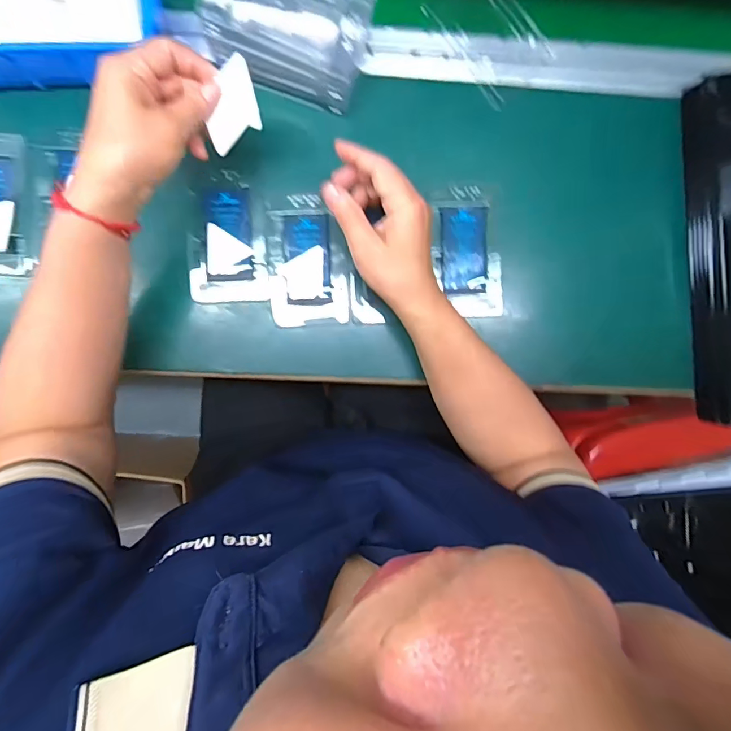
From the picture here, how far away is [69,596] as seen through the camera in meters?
0.227

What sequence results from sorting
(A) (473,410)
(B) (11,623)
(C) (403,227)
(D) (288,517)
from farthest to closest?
(A) (473,410), (C) (403,227), (D) (288,517), (B) (11,623)

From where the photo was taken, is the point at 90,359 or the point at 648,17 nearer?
the point at 90,359

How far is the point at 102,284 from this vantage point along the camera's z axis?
0.341 metres

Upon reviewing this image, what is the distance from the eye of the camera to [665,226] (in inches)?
18.38

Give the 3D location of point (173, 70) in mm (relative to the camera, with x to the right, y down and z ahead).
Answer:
(-136, -208, 316)

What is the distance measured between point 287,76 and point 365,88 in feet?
0.250

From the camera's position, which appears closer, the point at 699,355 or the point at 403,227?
the point at 403,227

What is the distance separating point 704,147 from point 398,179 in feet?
1.036

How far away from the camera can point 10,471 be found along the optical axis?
296 millimetres

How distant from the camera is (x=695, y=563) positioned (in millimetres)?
628

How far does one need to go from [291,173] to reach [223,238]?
9.0cm

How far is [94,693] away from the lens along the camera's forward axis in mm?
182

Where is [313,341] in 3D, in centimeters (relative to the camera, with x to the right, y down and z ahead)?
(-5.2, -2.4, 44.7)

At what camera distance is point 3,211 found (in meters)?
0.413

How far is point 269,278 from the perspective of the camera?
43.6 centimetres

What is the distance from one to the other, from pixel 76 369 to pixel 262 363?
16.1 cm

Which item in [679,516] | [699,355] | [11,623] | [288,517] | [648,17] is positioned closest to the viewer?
[11,623]

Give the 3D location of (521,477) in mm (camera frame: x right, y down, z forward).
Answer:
(136, 98, 393)

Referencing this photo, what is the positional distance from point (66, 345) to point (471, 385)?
320mm

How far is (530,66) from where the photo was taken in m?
0.444

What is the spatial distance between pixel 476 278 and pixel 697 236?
221mm
